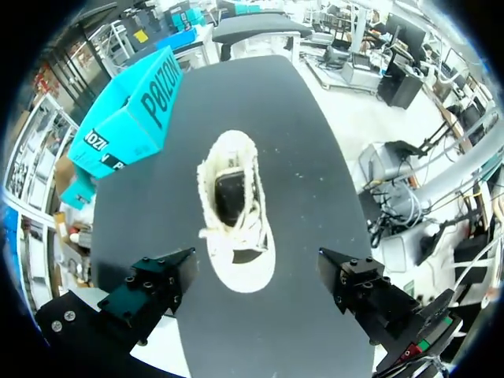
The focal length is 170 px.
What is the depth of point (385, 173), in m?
0.746
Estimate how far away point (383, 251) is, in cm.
75.5
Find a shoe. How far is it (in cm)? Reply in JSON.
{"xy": [239, 236], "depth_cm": 18.8}
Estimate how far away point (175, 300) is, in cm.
6.2
